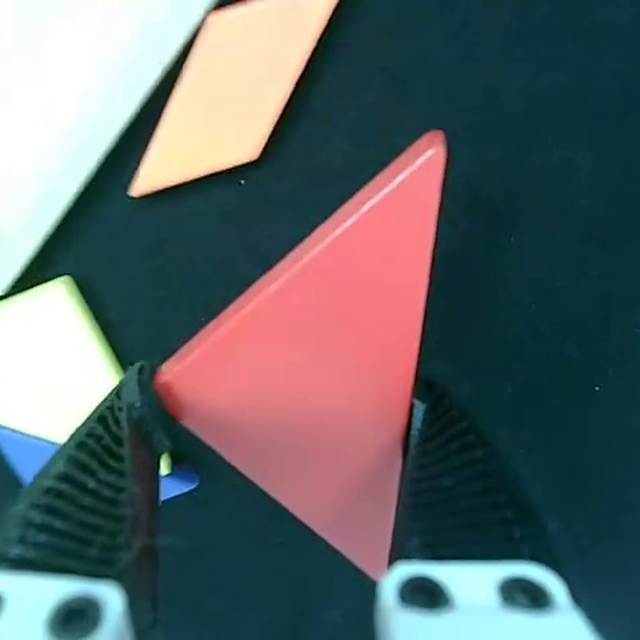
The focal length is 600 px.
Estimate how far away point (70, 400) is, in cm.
17.8
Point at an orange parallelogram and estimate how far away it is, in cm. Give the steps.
Pixel: (252, 47)
Edges: (181, 71), (278, 119)
Apparent size = sqrt((278 - 181)^2 + (119 - 71)^2) = 108 px
True size ≈ 2.7 cm
Distance from the camera = focal length * true size / apparent size = 600 * 2.7 / 108 = 15.0 cm
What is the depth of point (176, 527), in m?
0.205
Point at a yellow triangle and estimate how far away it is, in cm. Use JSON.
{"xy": [27, 363], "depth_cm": 17.3}
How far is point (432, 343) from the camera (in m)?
0.192
